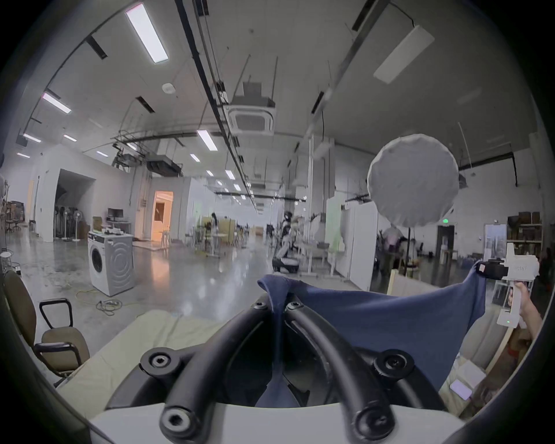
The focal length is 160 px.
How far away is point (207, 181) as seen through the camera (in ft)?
24.71

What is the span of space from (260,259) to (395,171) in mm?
5153

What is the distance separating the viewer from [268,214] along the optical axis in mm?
8118

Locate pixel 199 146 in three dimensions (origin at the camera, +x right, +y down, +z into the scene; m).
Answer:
(-3.569, -3.463, 6.438)

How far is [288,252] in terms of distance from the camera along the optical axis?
15.173 ft

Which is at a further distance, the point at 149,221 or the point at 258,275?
the point at 149,221

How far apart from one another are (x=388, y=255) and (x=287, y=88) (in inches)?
227.21

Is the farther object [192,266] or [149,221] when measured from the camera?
[149,221]

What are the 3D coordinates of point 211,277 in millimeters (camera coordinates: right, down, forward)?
(-1426, 1174, 3235)

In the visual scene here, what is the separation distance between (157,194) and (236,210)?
3.91 metres

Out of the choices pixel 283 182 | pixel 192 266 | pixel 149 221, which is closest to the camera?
pixel 192 266

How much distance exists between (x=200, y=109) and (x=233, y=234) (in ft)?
17.86

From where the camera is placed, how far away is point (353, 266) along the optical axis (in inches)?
132.55

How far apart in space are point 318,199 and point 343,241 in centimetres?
259.3

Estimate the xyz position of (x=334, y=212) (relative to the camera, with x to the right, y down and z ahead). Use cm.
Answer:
(158.0, -27.6, 442.9)

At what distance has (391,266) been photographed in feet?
12.07

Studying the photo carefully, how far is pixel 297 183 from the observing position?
7.68m

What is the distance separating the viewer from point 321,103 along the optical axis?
132.92 inches

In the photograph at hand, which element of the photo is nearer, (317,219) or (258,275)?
(258,275)

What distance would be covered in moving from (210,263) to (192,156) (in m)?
5.61

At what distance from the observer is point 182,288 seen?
2405 mm

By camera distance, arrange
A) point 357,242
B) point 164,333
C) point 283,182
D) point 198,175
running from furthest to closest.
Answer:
1. point 283,182
2. point 198,175
3. point 357,242
4. point 164,333

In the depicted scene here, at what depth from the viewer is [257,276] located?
3.73m
